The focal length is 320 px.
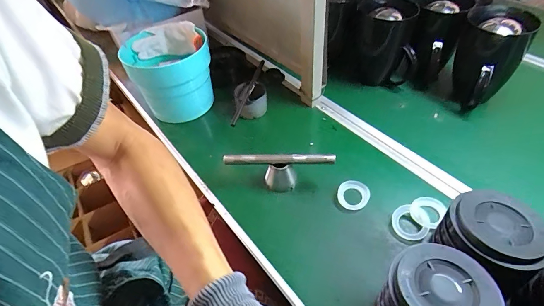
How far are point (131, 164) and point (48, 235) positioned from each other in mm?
117

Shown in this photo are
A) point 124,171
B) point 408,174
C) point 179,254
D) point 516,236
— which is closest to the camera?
point 179,254

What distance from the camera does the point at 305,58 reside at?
0.743 metres

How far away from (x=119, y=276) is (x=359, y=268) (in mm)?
338

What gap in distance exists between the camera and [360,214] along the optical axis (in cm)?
55.6

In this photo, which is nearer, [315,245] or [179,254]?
[179,254]

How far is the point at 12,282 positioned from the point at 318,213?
0.446 m

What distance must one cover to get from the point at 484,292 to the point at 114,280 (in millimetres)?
429

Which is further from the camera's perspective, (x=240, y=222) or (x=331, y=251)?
(x=240, y=222)

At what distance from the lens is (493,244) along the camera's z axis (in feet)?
1.307

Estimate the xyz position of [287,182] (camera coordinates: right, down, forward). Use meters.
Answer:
(0.031, 0.056, 0.610)

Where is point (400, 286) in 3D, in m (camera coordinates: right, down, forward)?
(0.150, 0.156, 0.371)

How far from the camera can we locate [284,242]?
20.88 inches

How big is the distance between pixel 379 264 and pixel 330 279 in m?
0.079

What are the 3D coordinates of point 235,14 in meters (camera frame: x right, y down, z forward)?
(-0.106, -0.407, 0.939)

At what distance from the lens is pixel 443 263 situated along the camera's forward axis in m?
0.394

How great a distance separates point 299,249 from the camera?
52.1 centimetres

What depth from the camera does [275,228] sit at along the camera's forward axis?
55.0cm

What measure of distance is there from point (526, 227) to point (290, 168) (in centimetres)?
35.9

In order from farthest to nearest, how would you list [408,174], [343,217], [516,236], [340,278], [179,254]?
[408,174] > [343,217] > [340,278] > [516,236] > [179,254]

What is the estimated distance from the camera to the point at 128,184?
329 mm

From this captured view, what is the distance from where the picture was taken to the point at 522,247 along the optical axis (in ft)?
1.285

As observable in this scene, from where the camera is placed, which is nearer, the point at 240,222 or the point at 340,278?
the point at 340,278
